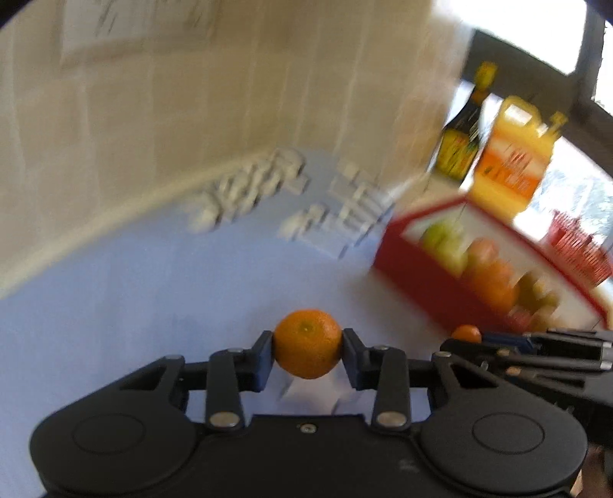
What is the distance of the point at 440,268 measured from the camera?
239mm

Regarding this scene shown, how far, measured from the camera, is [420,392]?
7.99 inches

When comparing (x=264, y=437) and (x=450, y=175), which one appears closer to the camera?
(x=264, y=437)

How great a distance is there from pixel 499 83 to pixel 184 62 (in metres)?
0.554

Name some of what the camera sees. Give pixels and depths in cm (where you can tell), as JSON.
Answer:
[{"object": "orange mandarin", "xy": [307, 343], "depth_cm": 12.3}, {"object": "blue mat", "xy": [134, 298], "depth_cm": 21.9}, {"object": "red basket", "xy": [574, 249]}]

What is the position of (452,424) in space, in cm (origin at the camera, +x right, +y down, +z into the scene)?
(3.4, 3.7, 5.3)

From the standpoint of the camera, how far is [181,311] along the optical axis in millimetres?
224

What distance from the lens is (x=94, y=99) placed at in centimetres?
17.8

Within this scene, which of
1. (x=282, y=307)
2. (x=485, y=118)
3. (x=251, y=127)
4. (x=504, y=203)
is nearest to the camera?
(x=282, y=307)

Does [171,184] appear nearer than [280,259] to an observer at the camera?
No

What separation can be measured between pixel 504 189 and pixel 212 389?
603 mm

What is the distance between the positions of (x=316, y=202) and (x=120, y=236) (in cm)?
24.0

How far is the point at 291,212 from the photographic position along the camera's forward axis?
0.346 metres

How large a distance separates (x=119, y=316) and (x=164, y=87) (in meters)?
0.238

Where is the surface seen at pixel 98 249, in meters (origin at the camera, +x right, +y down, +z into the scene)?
(-0.218, -0.017, 0.240)

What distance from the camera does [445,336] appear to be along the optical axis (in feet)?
0.821

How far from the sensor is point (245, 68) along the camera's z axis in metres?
0.301

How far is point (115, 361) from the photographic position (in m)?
0.177
